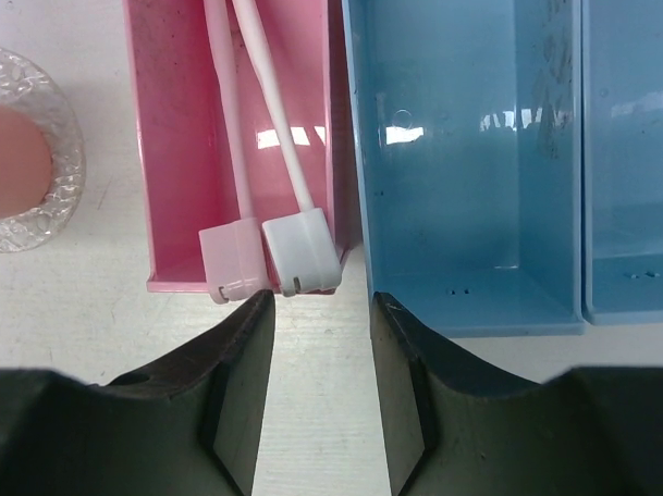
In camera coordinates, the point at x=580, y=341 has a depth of 22 centimetres.
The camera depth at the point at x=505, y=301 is 17 centimetres.
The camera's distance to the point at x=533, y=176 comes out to 18 centimetres.
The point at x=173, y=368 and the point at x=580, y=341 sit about 22 centimetres from each other.
